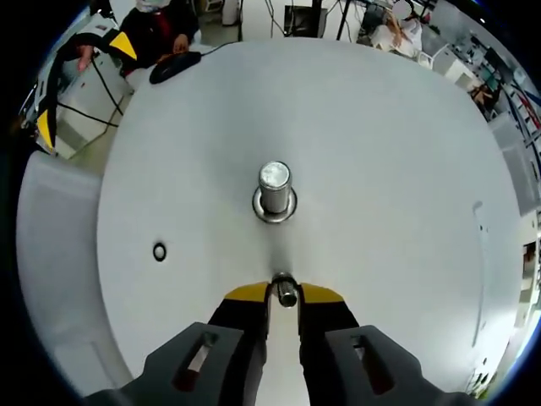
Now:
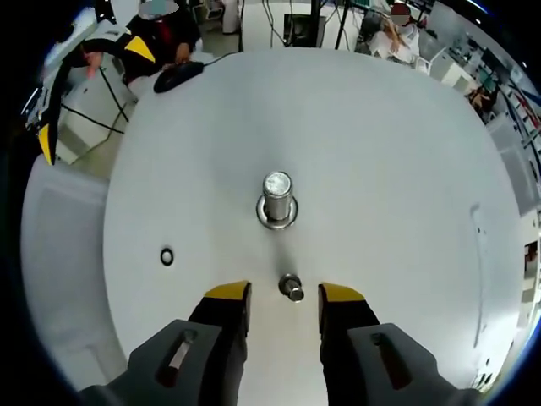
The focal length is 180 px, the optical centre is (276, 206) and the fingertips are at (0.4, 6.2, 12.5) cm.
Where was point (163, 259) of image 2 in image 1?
[155, 254]
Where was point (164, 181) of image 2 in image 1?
[158, 173]
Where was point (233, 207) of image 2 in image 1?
[229, 201]
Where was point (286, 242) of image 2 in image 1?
[284, 236]
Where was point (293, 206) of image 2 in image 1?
[292, 198]
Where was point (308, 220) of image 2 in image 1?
[306, 213]
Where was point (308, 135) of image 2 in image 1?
[308, 125]
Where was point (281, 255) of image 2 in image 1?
[278, 250]
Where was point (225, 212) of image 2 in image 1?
[219, 205]
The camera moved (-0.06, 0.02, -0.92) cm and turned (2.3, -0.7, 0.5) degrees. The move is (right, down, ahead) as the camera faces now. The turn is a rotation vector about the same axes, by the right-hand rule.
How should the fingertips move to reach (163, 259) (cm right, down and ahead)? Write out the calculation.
Match in image 1: (155, 254)
Lens distortion: too large to triangulate
Depth ≈ 15.6 cm
Right of the camera ≈ -12.0 cm
Down from the camera ≈ 5.5 cm
From the fingertips = (right, down, depth) - fingertips = (-12.0, 5.5, 15.6) - (0.4, 6.2, 12.5) = (-12.4, -0.7, 3.1) cm
Would closing now pinch that exact spot? no
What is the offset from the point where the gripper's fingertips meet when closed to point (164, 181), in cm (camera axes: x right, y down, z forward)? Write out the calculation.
Match in image 1: (158, 173)
Lens distortion: too large to triangulate
Depth ≈ 18.5 cm
Right of the camera ≈ -13.6 cm
Down from the camera ≈ -3.1 cm
From the fingertips = (right, down, depth) - fingertips = (-13.6, -3.1, 18.5) - (0.4, 6.2, 12.5) = (-14.0, -9.3, 6.0) cm
Would closing now pinch that exact spot? no
